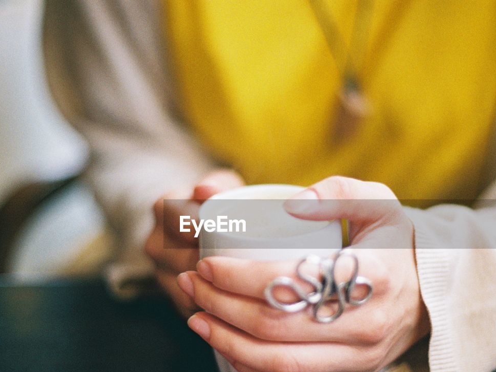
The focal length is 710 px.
Which sits in front relative to the camera, the white ceramic cup or the pendant on necklace?
The white ceramic cup.
Before I go further, how long is the pendant on necklace? No need to be exact.
About 5 centimetres.
